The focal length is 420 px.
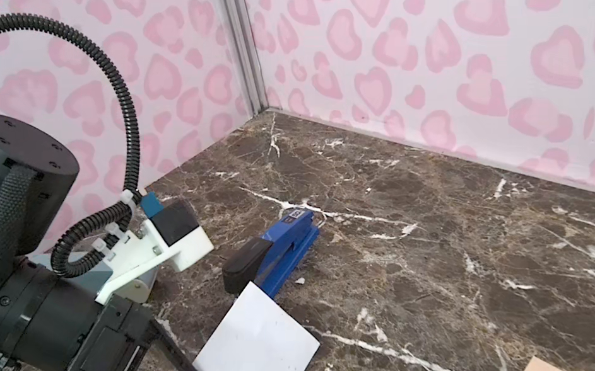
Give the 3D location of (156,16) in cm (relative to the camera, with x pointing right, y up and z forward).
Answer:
(-23.7, 26.2, 75.2)

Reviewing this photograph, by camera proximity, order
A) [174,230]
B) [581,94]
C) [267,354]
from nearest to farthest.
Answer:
[174,230]
[267,354]
[581,94]

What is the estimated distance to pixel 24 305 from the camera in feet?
0.844

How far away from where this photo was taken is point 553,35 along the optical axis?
48.7cm

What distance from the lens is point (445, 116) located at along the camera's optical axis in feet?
2.056

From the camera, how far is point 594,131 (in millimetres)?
496

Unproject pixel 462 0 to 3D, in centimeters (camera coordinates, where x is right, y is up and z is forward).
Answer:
(20.2, 20.8, 54.4)

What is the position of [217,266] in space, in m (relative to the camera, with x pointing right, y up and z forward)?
(-0.098, -0.095, 0.516)

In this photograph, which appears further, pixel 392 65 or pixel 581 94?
pixel 392 65

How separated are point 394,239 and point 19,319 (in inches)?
14.47

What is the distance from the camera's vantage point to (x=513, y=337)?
1.179 feet

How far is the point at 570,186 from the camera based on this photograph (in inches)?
19.72

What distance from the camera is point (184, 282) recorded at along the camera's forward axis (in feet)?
1.648

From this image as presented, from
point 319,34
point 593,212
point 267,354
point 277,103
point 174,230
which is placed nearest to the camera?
point 174,230

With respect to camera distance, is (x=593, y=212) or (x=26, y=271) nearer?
(x=26, y=271)

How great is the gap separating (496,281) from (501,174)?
0.179m

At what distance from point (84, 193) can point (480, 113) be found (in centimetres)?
63.4

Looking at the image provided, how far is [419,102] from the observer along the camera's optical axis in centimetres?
65.0

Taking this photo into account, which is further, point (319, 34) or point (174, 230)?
point (319, 34)

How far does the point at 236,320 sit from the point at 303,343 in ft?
0.225

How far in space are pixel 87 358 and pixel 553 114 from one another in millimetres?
544

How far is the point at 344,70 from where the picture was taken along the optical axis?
726 mm
